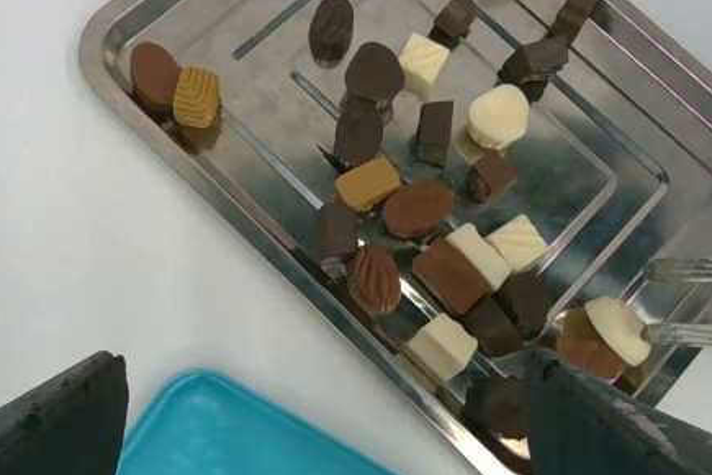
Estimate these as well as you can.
Prompt: How far is the steel tray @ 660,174 from where the picture was taken? A rough figure will do. Use a full sentence.
Response: Measured from the camera, the steel tray is 392 mm away.

Prompt: In gripper-forward terms, how far away is the chocolate @ 333,22 from the tips? A rough figure will do. Use a full sentence.
Response: The fingertips would draw level with the chocolate @ 333,22 after a forward move of 267 mm.

Prompt: Is the steel tray left or right of the robot hand? Use a full sentence.
Response: With the gripper as reference, the steel tray sits to the right.

Prompt: Where is the chocolate @ 333,22 left-right relative to the gripper fingers, and how far? A rough figure will do. Use a full sentence.
Response: Seen from the wrist camera, the chocolate @ 333,22 is offset from the fingertips by 4 mm right.

